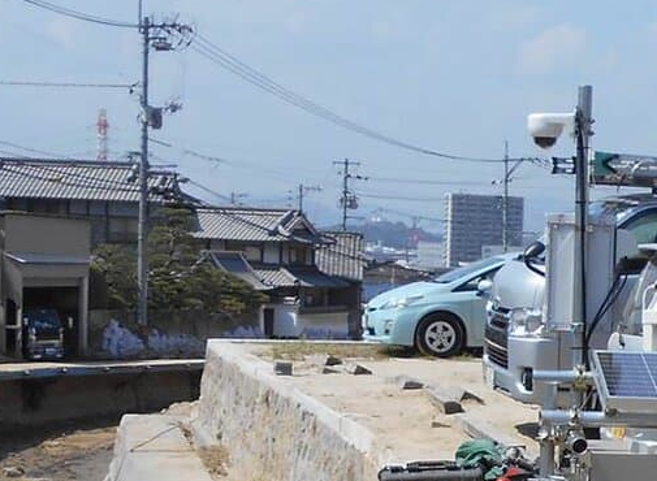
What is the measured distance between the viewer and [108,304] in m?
40.8

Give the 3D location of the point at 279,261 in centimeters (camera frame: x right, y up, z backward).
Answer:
(-201, -87, -5045)

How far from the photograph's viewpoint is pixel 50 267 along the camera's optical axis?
123ft

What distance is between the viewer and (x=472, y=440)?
1075 centimetres

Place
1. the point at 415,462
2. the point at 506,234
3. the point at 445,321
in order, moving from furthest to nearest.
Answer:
1. the point at 506,234
2. the point at 445,321
3. the point at 415,462

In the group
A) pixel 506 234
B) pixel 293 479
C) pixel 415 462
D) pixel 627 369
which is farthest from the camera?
pixel 506 234

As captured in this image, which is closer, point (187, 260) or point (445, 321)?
point (445, 321)

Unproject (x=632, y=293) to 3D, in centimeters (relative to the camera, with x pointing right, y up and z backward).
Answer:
(231, -40, -950)

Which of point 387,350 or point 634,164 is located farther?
point 387,350

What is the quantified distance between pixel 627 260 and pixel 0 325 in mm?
29355

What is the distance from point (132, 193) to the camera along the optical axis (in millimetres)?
47093

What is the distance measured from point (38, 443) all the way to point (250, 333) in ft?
45.4

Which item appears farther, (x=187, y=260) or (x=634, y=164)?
(x=187, y=260)

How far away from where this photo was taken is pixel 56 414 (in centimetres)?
3381

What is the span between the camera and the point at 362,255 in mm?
56454

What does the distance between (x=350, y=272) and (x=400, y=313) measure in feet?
116

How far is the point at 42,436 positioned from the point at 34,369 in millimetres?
1974

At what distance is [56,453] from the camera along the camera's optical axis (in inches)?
1128

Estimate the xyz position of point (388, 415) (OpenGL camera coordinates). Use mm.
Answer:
(634, -1853, -13135)

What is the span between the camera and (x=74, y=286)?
38736 mm

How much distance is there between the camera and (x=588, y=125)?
8944 mm

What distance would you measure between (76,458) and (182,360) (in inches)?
403

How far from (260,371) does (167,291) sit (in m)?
24.4
